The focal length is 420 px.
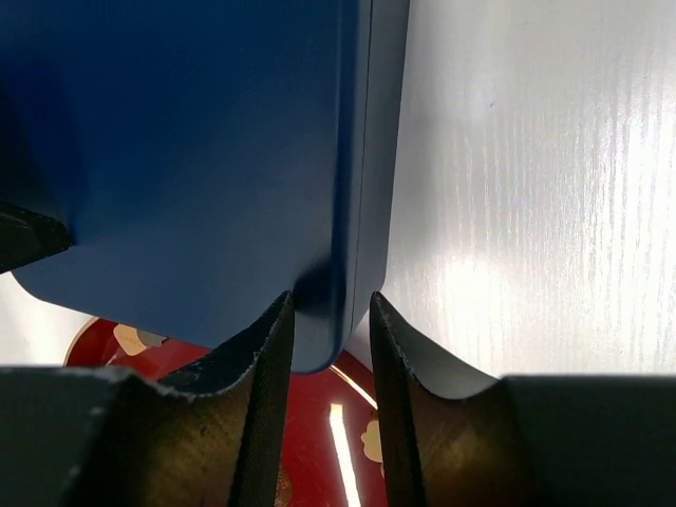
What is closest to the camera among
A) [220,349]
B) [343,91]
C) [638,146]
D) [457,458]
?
[457,458]

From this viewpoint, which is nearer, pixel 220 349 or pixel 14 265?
pixel 220 349

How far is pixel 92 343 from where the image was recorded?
290 mm

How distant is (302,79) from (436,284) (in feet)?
0.383

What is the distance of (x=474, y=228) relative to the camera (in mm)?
182

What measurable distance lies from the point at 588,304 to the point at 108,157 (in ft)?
0.674

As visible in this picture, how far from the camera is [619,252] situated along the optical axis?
0.544 feet

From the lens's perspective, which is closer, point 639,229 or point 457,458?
point 457,458

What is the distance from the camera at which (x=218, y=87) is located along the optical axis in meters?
0.130

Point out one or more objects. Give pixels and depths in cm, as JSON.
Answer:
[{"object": "red plate", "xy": [318, 424], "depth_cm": 25.2}]

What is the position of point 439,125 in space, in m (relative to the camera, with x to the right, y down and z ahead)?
(0.042, -0.054, 0.173)

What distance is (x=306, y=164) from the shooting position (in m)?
0.128

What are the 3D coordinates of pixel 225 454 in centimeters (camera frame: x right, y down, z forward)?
(-1.8, 3.1, 6.3)

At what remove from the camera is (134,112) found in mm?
145

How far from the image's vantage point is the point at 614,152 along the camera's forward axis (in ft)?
0.508

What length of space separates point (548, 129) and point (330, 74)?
3.70 inches

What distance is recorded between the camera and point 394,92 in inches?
6.34

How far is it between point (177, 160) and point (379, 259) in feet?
0.300
